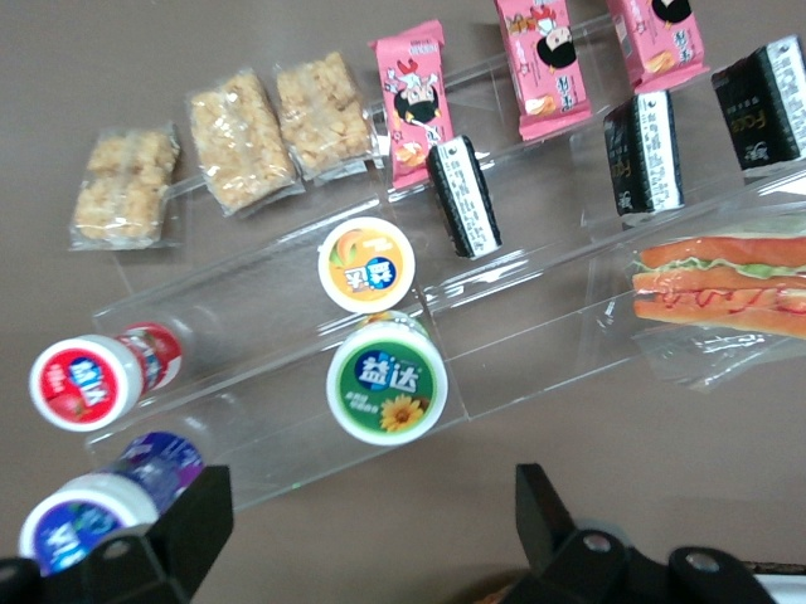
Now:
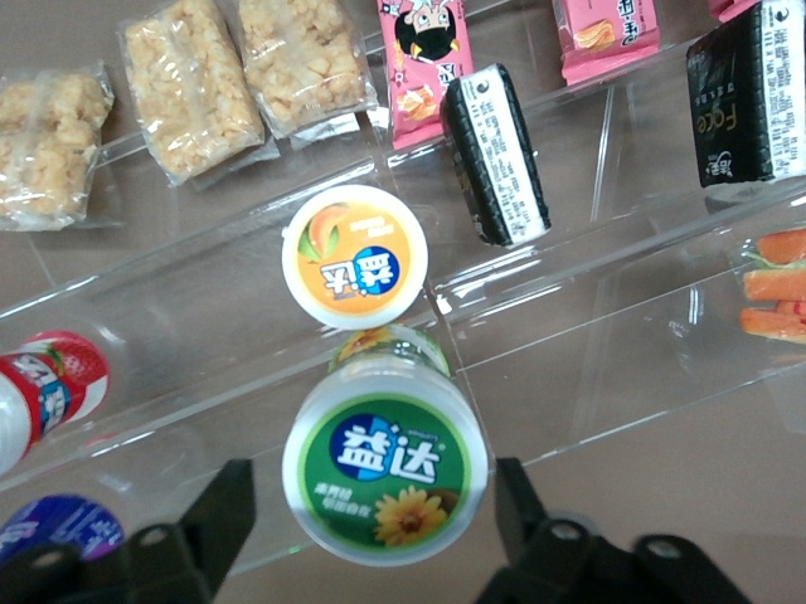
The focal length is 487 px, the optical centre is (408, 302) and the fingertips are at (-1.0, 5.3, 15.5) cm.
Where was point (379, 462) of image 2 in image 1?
[383, 379]
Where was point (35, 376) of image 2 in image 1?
[142, 350]
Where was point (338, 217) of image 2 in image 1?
[355, 238]
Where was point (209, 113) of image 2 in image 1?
[255, 162]
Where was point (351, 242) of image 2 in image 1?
[364, 254]
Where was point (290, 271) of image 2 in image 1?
[323, 273]
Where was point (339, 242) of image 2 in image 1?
[356, 254]
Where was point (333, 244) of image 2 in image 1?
[352, 256]
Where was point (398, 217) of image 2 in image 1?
[395, 238]
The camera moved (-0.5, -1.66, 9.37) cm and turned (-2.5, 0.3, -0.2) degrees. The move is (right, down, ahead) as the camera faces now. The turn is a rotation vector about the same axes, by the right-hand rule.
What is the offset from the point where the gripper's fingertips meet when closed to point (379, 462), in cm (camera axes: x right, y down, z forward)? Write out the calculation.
Match in image 1: (383, 379)
Lens distortion: small
Without the rotation = (383, 379) rotated by (2.5, -0.3, 0.2) degrees = (380, 357)
Disparity in y = 357 - 462 = -105 px
Pixels from centre = 357 - 302 = 55 px
Depth = (focal length × move down - pixels from centre × move ahead) / disparity = (487 × (-1.66) - 55 × 9.37) / (-105) = (-808.42 - 515.35) / (-105) = -1323.77 / (-105) = 12.6 cm
Right of the camera = (x - centre x) × depth / focal length = (379 - 408) × 12.6 / 487 = -0.8 cm
Down from the camera = (y - centre y) × depth / focal length = (462 - 302) × 12.6 / 487 = 4.1 cm
From the fingertips = (right, down, depth) - fingertips = (-0.8, 4.1, 12.6) - (-1.0, 5.3, 15.5) = (0.2, -1.2, -2.9) cm
Between the fingers? maybe
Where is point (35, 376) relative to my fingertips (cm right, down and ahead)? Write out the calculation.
Match in image 1: (142, 350)
Lens distortion: small
Without the rotation = (142, 350) rotated by (2.5, -0.3, 0.2) degrees = (139, 328)
Disparity in x = 139 - 35 = 104 px
Pixels from centre = 139 - 408 = -269 px
Depth = (focal length × move right - pixels from centre × move ahead) / disparity = (487 × (-0.5) - (-269) × 9.37) / 104 = (-243.5 - (-2520.53)) / 104 = 2277.03 / 104 = 21.9 cm
Right of the camera ≈ -17.0 cm
Down from the camera ≈ 3.4 cm
From the fingertips = (right, down, depth) - fingertips = (-17.0, 3.4, 21.9) - (-1.0, 5.3, 15.5) = (-16.0, -1.9, 6.4) cm
Between the fingers? no
